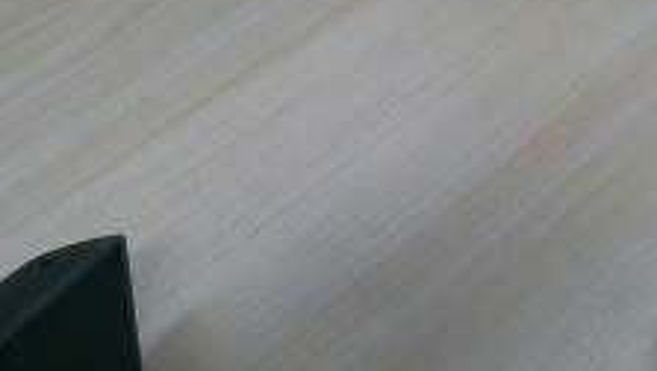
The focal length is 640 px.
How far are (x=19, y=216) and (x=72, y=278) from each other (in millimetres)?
49

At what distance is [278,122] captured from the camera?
122 mm

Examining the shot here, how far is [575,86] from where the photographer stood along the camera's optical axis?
0.12 metres

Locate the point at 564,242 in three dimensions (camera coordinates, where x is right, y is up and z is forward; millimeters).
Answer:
(40, -10, 105)

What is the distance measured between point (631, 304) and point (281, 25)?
0.09 meters

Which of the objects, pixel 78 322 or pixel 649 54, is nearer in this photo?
pixel 78 322

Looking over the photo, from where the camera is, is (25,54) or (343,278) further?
(25,54)

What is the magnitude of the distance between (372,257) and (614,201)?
44 millimetres

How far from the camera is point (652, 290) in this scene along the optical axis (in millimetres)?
100

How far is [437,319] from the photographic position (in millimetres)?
101

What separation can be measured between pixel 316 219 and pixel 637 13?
0.08m

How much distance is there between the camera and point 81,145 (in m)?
0.12

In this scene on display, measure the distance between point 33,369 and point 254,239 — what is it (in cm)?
4.8

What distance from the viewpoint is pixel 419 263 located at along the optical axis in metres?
0.11

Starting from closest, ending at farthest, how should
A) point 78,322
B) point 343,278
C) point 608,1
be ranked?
point 78,322 → point 343,278 → point 608,1

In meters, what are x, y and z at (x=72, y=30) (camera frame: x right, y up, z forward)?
(-0.051, 0.031, 0.135)

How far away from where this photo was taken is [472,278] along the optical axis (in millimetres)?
104

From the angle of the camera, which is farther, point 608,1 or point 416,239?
point 608,1

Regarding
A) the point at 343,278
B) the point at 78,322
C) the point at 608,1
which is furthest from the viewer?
the point at 608,1

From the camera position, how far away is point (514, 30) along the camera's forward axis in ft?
0.42

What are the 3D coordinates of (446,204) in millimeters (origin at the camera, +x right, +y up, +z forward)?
(21, -3, 111)

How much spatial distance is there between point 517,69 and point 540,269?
1.65 inches

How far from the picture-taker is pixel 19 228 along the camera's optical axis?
0.378ft
